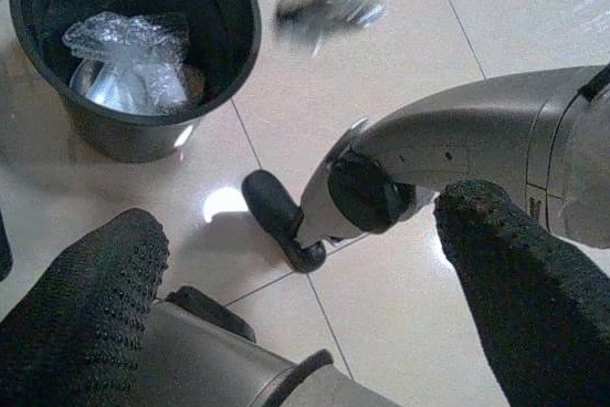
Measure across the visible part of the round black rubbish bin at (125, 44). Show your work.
Real span ~ 22.9 cm
Endpoints: (22, 44), (259, 44)
Span in the image = 259 - 22 = 237 px
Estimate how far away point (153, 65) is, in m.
0.61
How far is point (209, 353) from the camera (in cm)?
22.1
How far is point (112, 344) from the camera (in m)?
0.07
